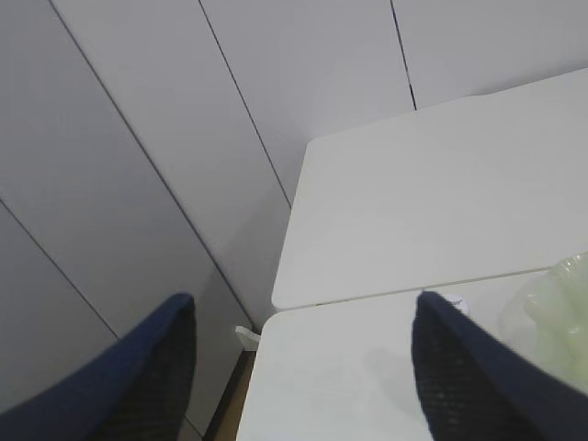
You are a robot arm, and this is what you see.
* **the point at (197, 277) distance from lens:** 140.4 centimeters
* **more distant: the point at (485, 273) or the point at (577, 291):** the point at (485, 273)
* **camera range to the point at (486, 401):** 7.5 centimeters
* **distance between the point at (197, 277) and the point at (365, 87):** 76.1 centimeters
